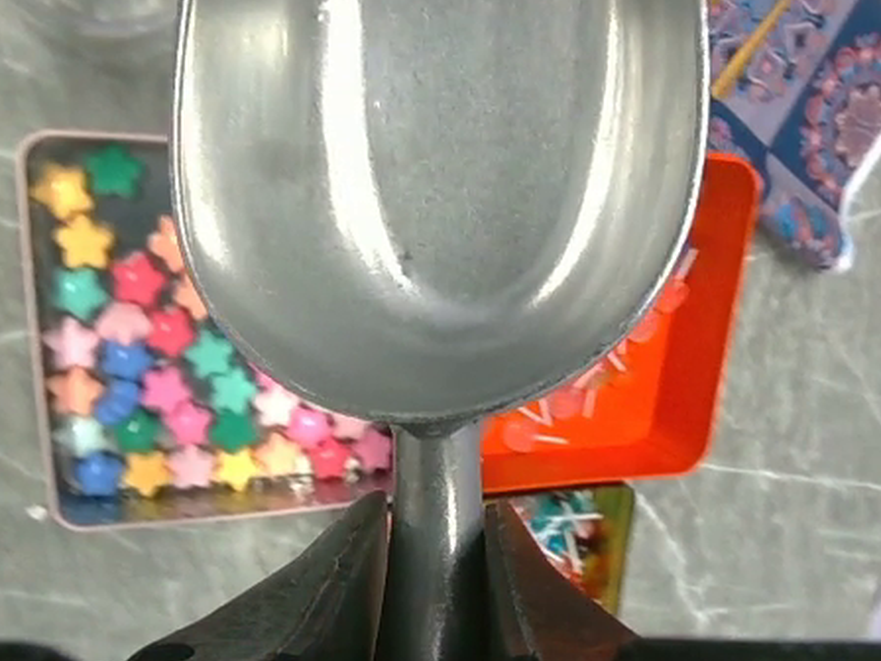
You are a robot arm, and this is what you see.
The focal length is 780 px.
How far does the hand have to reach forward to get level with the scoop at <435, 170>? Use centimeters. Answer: 3.3
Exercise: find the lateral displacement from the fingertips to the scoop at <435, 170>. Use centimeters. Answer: right by 0.1
